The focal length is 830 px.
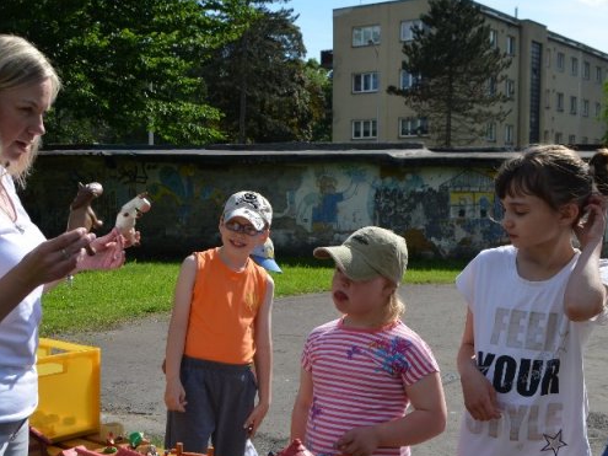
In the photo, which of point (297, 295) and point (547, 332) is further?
point (297, 295)

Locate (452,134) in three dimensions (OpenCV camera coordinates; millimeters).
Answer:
(8846, -5566, 51150)

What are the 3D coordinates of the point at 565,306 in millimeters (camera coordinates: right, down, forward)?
(808, 246, 2652)

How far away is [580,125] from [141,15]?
2183 inches

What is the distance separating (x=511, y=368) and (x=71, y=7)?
14318 mm

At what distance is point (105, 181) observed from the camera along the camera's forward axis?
20.3 meters

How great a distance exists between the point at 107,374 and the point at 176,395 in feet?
13.9

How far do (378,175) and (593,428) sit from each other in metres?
13.0

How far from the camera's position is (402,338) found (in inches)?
110

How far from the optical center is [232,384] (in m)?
3.82

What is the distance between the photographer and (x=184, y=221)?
19.8 meters

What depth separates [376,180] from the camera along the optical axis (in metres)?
18.8

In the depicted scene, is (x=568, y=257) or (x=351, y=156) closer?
(x=568, y=257)

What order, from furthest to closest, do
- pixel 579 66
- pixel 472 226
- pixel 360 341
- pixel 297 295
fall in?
pixel 579 66 > pixel 472 226 > pixel 297 295 > pixel 360 341

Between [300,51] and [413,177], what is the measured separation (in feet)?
100.0

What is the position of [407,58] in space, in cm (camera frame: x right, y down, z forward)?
(649, -1073, 5416)

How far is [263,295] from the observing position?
398 cm

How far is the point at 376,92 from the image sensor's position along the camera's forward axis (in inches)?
2189

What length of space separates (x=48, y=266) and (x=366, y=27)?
5605cm

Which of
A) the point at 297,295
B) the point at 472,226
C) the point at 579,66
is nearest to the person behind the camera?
the point at 297,295

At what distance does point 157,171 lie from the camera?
20089 mm

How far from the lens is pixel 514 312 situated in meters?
2.80

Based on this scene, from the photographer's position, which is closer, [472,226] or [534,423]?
[534,423]
